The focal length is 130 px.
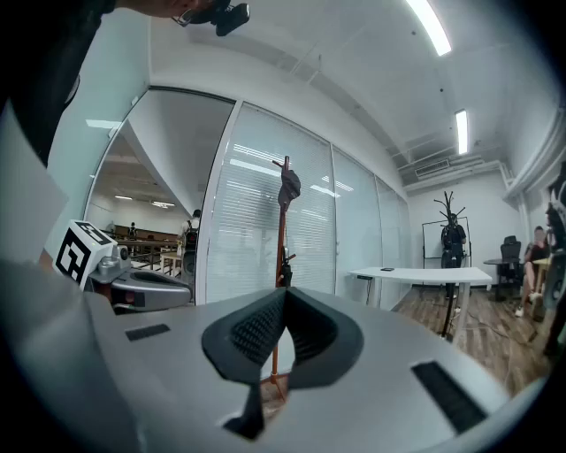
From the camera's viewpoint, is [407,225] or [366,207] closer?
[366,207]

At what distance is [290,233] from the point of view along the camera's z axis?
3.241 feet

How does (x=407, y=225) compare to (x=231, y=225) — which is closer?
(x=231, y=225)

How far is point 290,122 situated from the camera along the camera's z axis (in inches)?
46.09

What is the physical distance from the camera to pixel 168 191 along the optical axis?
2.520 metres

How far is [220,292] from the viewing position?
699mm

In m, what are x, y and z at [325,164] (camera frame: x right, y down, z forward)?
(0.422, -0.633, 1.304)

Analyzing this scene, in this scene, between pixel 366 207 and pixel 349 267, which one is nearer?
pixel 349 267

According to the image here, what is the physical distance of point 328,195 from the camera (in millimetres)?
1239

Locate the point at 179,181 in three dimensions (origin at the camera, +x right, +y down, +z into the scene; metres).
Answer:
(-2.439, -0.989, 2.561)

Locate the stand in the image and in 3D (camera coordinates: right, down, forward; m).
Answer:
(281, 234), at (-0.018, 0.060, 0.751)

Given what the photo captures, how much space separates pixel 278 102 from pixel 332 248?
162.1 centimetres

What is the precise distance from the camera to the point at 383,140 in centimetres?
221.9

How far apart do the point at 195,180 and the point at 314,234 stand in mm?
3184

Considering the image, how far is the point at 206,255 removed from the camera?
2.238 feet

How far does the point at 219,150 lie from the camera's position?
0.797 metres

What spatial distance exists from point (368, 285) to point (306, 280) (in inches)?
26.09

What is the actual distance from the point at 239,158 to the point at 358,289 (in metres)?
1.707
